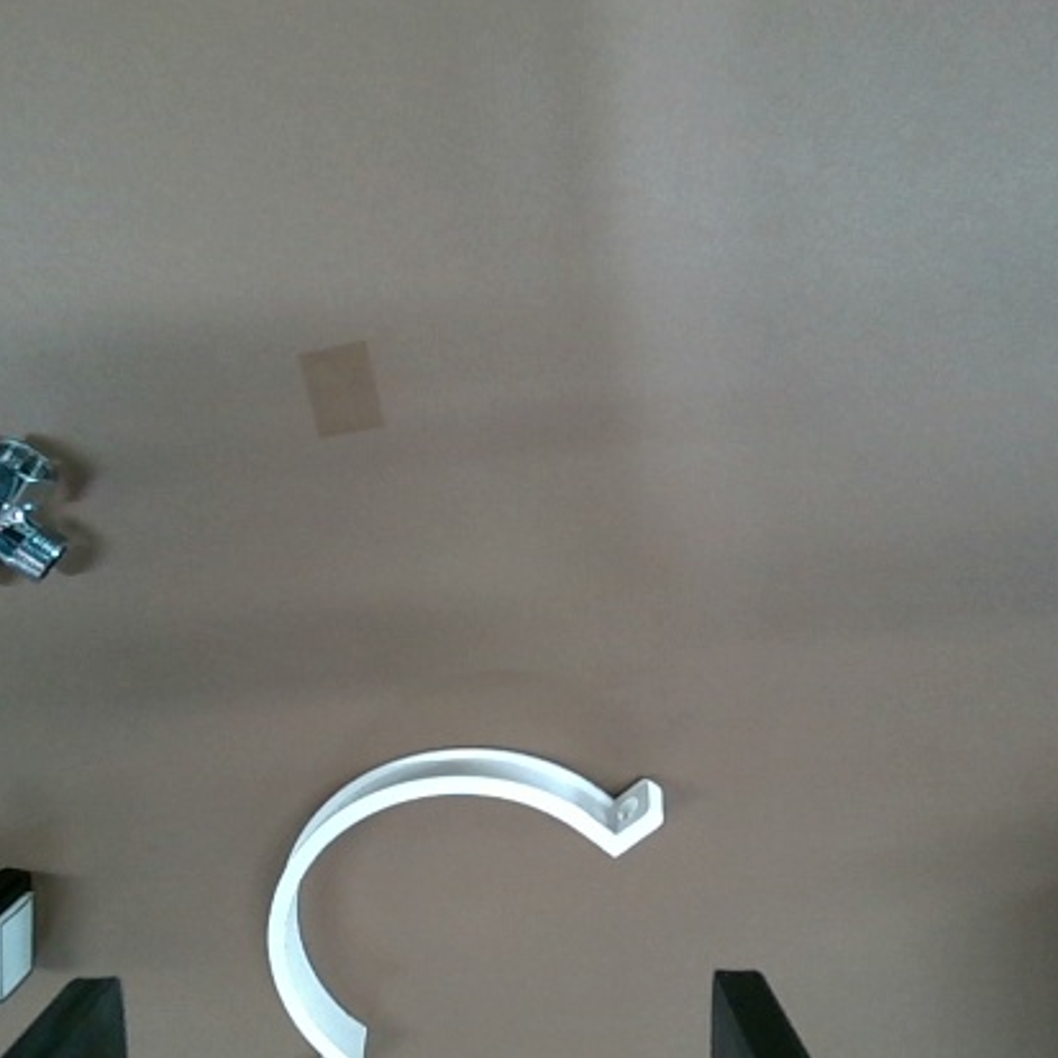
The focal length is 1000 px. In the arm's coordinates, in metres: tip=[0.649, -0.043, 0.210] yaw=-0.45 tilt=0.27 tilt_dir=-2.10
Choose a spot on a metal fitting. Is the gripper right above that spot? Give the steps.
Metal fitting: pixel (3, 513)
Spot straight below the gripper: (469, 580)
Error right in the image ≈ -0.165 m
Error up in the image ≈ 0.030 m
Image right, in the arm's axes = (cos(yaw), sin(yaw)) = (cos(-0.45), sin(-0.45)) = (0.900, -0.435)
Image up, in the arm's axes = (-sin(yaw), cos(yaw)) = (0.435, 0.900)
Move = error right × image right + error up × image up = -0.165 × (0.900, -0.435) + 0.030 × (0.435, 0.900) = (-0.135, 0.099) m
Goal = tip + move = (0.649, -0.043) + (-0.135, 0.099) = (0.514, 0.056) m
Length of the move = √((-0.135)² + 0.099²) = 0.167 m
Lined up (within 0.02 m)? 0.167 ≥ 0.02, so no
